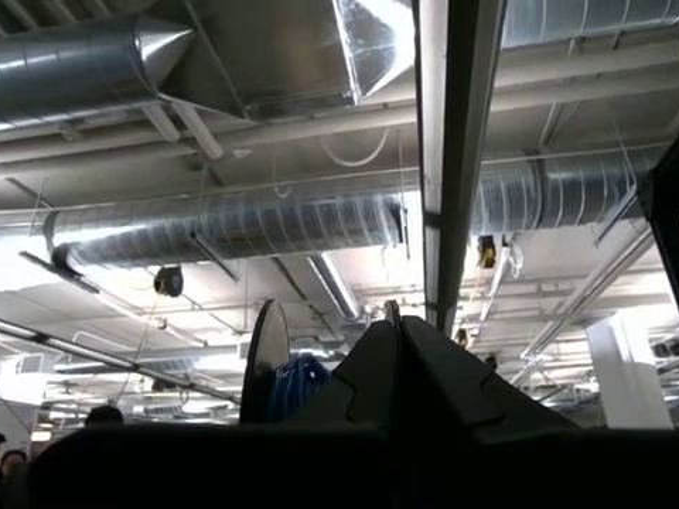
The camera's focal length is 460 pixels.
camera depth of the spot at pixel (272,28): 1.4m
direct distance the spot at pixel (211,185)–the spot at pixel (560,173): 2.1m
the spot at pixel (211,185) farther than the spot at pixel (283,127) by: 0.6m
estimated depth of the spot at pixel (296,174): 2.8m
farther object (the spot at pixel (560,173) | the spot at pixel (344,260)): the spot at pixel (344,260)
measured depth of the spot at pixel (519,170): 2.6m
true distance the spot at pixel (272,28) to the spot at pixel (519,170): 1.7m
